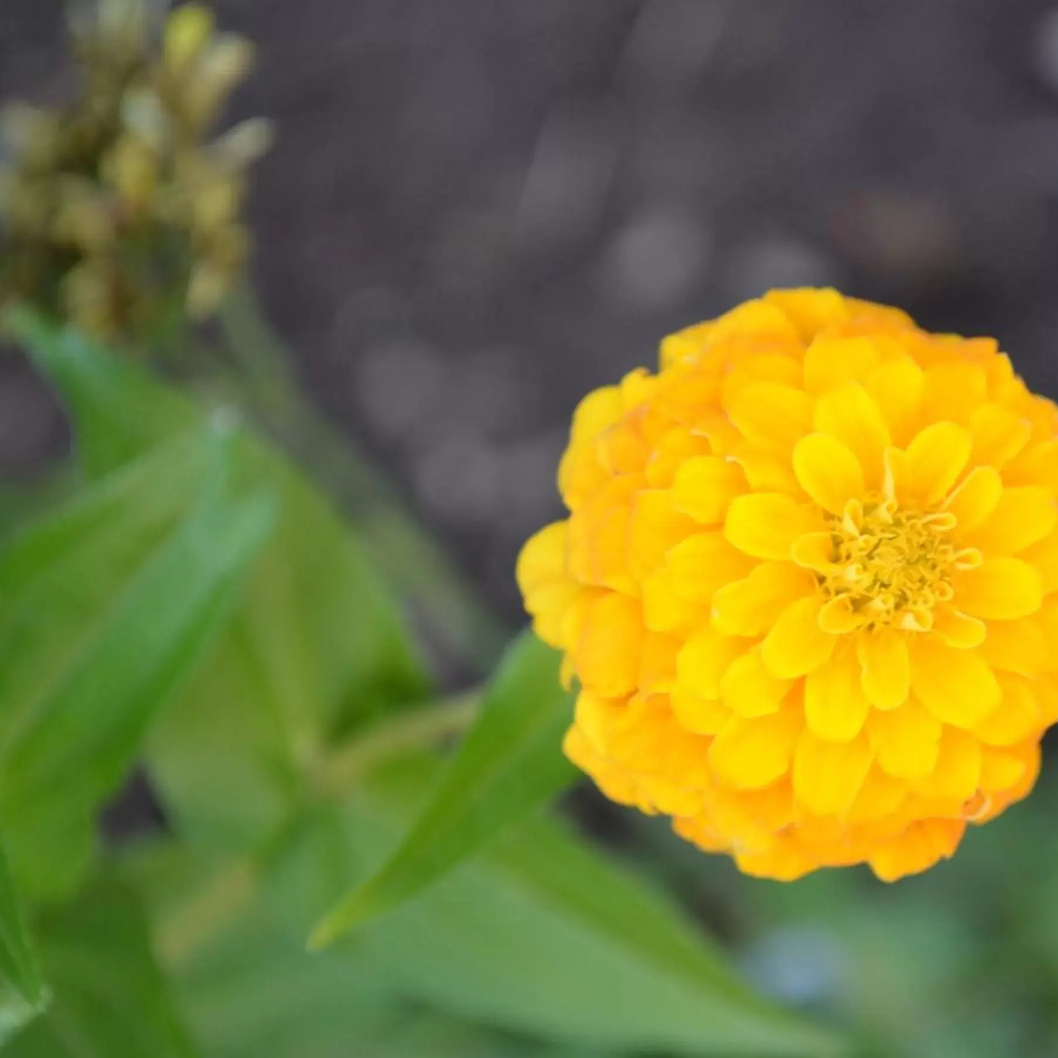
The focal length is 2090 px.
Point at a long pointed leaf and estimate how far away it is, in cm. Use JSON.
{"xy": [475, 786], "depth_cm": 22.4}
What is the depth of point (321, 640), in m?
0.282
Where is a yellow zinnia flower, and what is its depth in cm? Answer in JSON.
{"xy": [822, 583], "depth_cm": 20.9}
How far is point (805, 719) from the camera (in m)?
0.204
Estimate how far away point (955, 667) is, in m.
0.206
